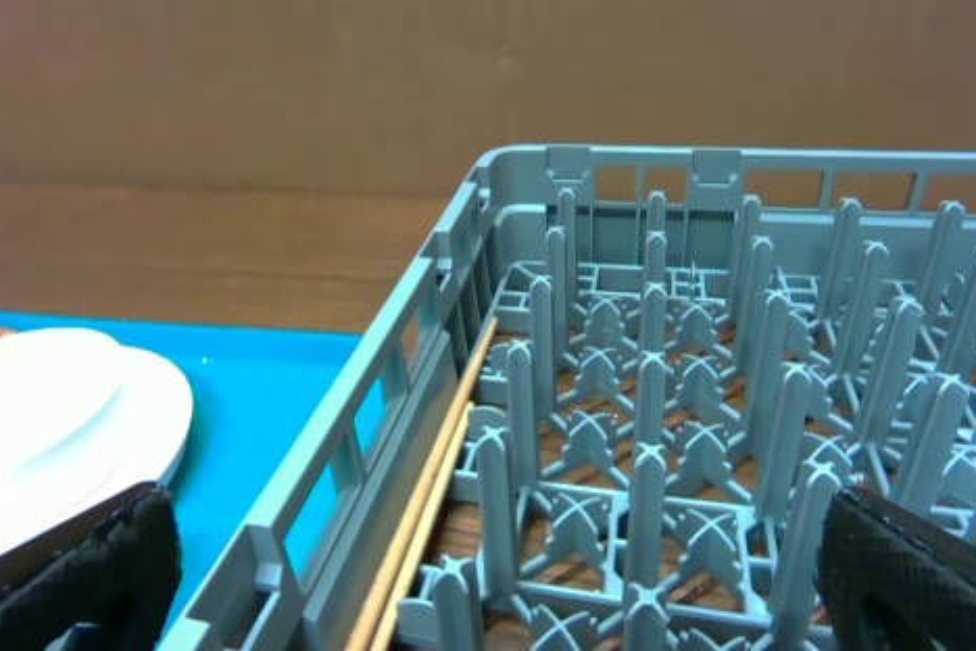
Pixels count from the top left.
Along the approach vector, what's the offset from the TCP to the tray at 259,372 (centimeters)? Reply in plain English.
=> Along the gripper's pointing direction, the tray at 259,372 lies ahead of the fingertips by 28.3 centimeters.
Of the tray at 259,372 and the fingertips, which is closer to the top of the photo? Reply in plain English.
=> The tray at 259,372 is closer to the top edge than the fingertips.
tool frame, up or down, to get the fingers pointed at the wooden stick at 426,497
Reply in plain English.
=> In the gripper's frame, pointing straight at the wooden stick at 426,497 requires the gripper to move down.
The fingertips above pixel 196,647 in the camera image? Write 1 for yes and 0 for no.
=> 1.
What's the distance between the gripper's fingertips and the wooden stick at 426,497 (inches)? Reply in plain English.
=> The wooden stick at 426,497 is located 8.4 inches from the end effector's fingertips.
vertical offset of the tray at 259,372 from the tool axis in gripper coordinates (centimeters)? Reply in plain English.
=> In the gripper frame, the vertical correction needed to align with the tray at 259,372 is 15.9 centimeters down.
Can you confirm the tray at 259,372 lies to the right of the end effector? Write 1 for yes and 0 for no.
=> 0
